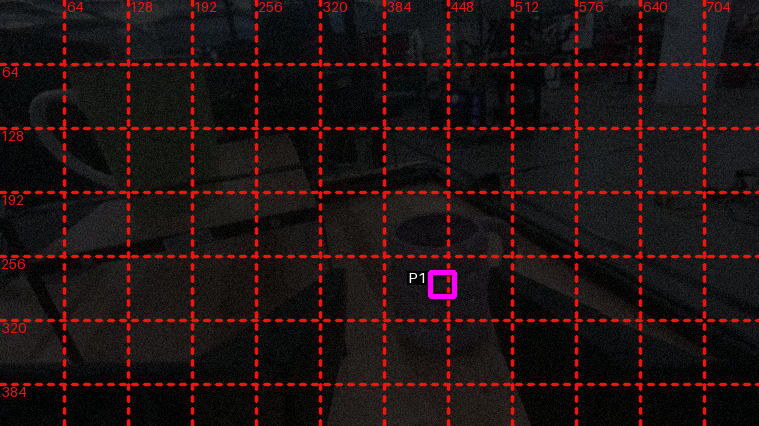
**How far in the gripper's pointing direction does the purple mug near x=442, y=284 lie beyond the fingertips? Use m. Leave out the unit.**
0.18

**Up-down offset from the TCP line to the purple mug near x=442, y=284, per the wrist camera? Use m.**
0.11 down

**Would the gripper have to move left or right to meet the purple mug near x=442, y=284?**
right

